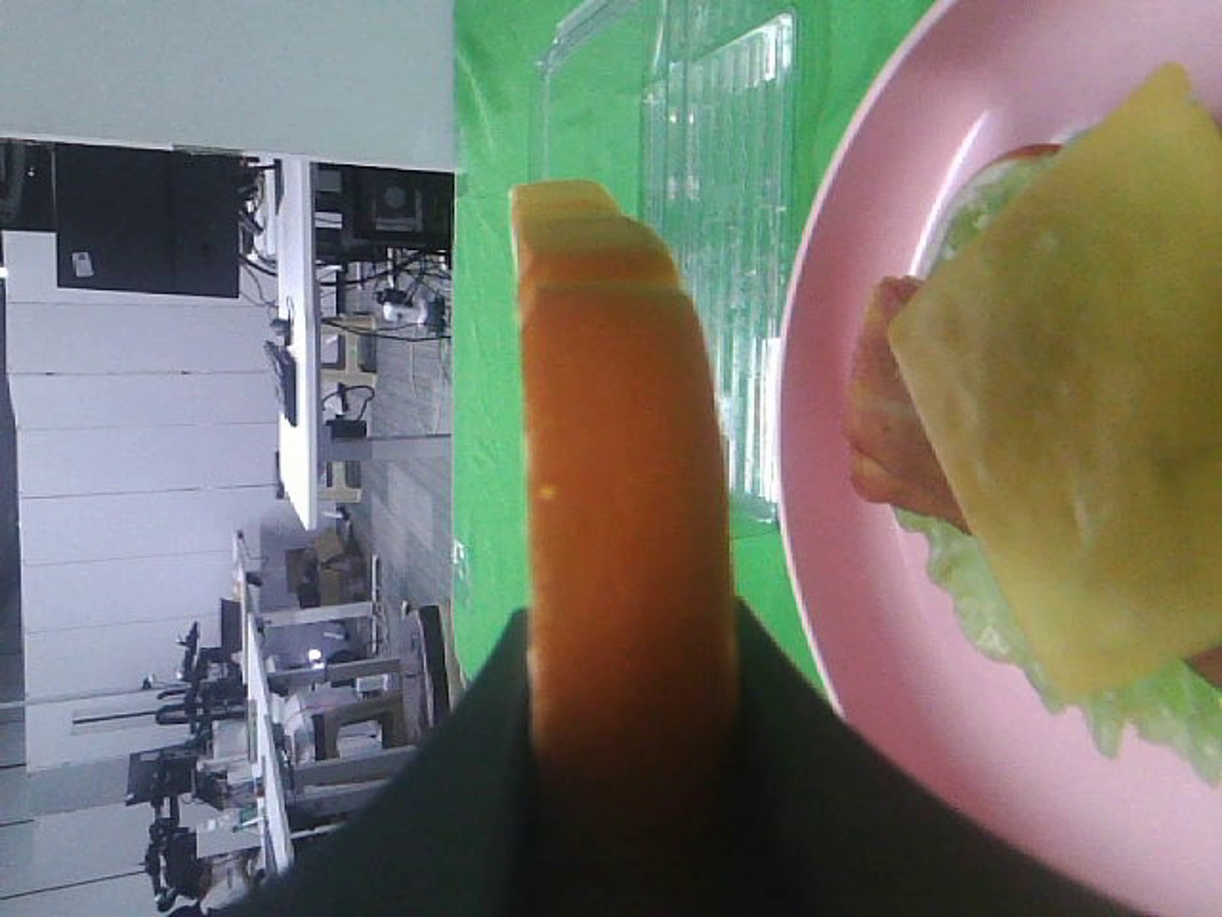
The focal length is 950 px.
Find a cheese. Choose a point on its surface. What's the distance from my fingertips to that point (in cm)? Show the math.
Where the fingertips would meet: pixel (613, 671), depth: about 12.0 cm
Cheese: pixel (1058, 352), depth: about 17.8 cm
Ahead = object depth - fingertip depth = 17.8 - 12.0 = 5.8 cm
Right of the fingertips: about 8.2 cm
Down from the fingertips: about -4.4 cm
Straight-line distance = sqrt(ahead^2 + right^2 + down^2) = sqrt(5.8^2 + 8.2^2 + (-4.4)^2) = 11.0 cm
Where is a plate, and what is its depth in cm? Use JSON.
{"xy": [990, 77], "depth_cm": 21.9}
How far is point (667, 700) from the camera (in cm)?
8.0
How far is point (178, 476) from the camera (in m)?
5.156
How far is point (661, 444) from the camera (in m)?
0.082
